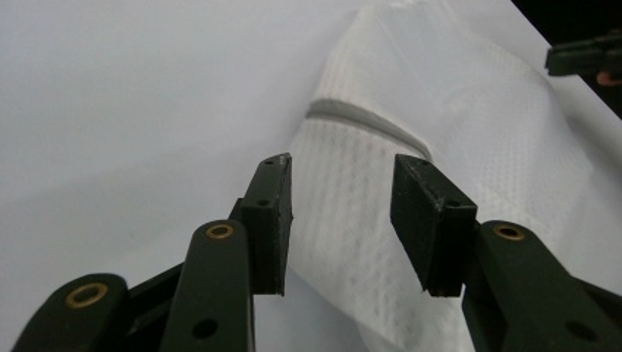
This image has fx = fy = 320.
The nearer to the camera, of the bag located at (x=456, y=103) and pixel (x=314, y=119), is pixel (x=314, y=119).
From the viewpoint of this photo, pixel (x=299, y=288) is 0.17 metres away.
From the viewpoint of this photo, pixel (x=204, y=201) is 0.17 metres away.
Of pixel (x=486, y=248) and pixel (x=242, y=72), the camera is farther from pixel (x=242, y=72).
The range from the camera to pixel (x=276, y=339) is 0.15 metres.
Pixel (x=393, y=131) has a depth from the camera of 0.23 metres.
